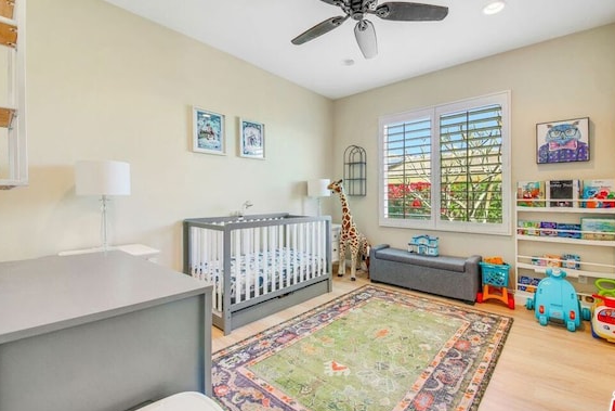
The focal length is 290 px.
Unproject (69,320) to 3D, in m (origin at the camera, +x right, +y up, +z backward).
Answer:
(-0.67, -0.32, -0.86)

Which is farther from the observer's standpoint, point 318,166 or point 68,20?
point 318,166

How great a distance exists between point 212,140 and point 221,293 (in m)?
1.60

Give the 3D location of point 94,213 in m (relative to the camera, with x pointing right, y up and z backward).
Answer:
(-1.72, -0.06, -2.43)

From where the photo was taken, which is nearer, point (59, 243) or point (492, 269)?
point (59, 243)

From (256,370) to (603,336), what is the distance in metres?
2.64

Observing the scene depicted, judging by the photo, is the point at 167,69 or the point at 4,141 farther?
the point at 167,69

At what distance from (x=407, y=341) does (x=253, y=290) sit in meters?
1.37

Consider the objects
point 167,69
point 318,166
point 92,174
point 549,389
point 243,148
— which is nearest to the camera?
point 549,389

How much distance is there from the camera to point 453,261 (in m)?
3.20

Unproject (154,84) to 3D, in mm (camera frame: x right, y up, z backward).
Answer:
(-1417, 1129, -2729)

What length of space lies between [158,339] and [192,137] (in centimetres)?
235

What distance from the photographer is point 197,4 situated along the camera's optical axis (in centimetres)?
242

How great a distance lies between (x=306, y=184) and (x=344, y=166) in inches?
31.1

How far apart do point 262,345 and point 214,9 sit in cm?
277

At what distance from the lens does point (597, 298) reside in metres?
2.49

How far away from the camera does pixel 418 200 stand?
384cm

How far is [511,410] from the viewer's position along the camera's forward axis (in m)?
1.58

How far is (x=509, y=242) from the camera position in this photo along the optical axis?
3.16 m

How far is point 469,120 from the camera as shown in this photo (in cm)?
337

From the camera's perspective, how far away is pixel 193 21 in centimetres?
266

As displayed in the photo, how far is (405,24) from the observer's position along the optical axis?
2593 mm

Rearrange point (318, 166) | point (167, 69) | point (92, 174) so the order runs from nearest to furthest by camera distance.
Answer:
point (92, 174) → point (167, 69) → point (318, 166)
